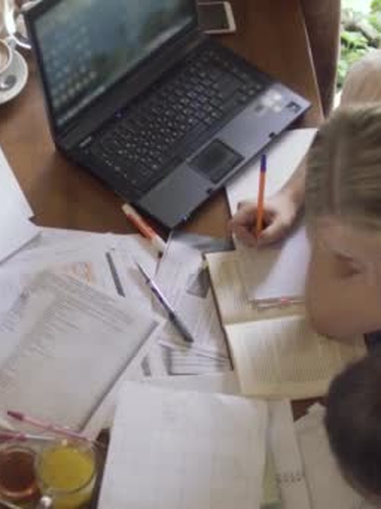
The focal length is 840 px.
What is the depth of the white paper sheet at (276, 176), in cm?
133.2
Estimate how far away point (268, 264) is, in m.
1.22
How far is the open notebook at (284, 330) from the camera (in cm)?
114.0
